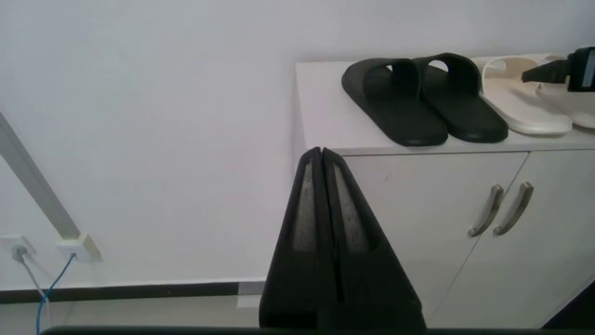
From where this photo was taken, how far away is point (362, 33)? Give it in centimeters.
I'd say 50.1 centimeters.
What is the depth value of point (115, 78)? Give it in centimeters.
Close to 51.3 centimeters.
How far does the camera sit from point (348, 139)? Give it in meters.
I'd say 0.310 meters.
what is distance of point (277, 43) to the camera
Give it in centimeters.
About 50.0 centimeters from the camera.
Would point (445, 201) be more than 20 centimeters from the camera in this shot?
Yes
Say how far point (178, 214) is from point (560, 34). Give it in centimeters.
approx 83.2 centimeters
